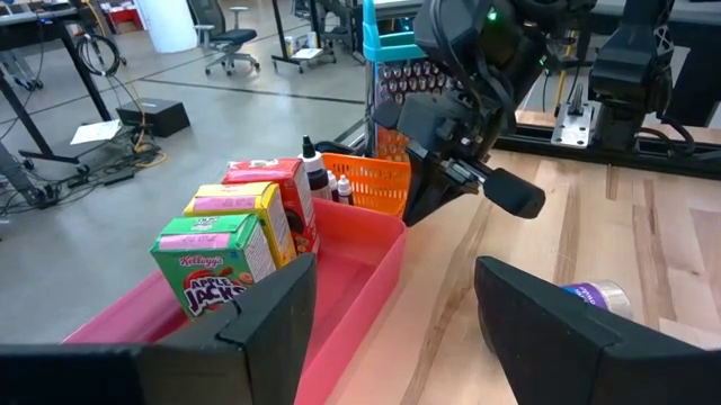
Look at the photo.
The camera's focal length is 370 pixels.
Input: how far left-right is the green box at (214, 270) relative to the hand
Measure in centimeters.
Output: Left: 12.4 cm.
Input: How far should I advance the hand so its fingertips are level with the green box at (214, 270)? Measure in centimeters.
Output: 14.7 cm.
